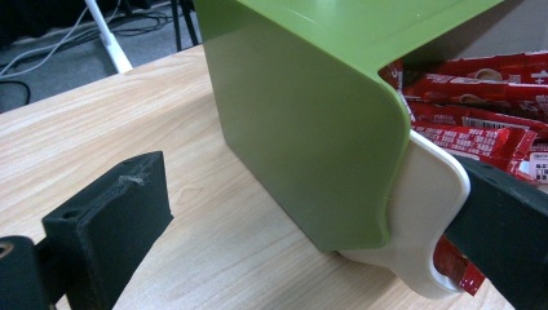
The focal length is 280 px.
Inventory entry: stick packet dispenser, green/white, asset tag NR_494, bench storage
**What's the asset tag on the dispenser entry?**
NR_494

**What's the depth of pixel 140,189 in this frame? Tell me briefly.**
Looks like 75 mm.

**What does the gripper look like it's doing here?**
It seems to be reaching around the side of a green and white container holding red packets, perhaps to grasp it or take a packet.

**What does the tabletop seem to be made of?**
Light wood or wood-look laminate

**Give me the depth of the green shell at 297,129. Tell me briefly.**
Roughly 123 mm from the viewpoint.

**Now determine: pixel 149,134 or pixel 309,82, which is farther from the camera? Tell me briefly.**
Looks like pixel 149,134.

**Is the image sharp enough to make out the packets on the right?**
Yes, they're visible and fairly clear, though the image is a bit soft and low-res.

